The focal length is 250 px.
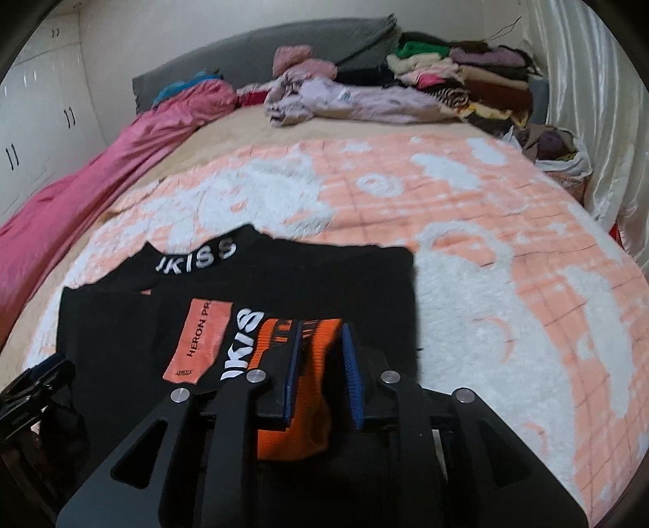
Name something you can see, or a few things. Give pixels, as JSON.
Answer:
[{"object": "orange cuff", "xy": [300, 406]}]

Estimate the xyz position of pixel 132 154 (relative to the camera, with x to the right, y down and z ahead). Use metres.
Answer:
(-0.636, -0.376, 0.590)

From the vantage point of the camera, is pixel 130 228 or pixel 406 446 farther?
pixel 130 228

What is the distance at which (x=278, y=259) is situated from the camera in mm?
213

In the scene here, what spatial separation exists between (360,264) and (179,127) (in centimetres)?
111.4

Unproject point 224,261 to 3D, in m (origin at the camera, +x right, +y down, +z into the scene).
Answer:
(-0.093, -0.005, 0.223)

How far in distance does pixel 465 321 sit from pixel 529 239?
0.155 meters

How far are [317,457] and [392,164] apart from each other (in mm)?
390

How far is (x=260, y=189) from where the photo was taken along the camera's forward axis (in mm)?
343

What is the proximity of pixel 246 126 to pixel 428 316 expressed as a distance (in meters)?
0.897

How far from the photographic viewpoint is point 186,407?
57mm

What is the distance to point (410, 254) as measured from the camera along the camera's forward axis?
0.187 metres

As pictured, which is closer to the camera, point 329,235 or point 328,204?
point 329,235

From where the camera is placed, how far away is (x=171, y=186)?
0.444 m

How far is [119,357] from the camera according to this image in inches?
5.58

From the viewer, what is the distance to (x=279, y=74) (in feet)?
4.181

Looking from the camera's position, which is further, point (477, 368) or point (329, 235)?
point (329, 235)

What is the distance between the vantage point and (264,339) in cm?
14.7
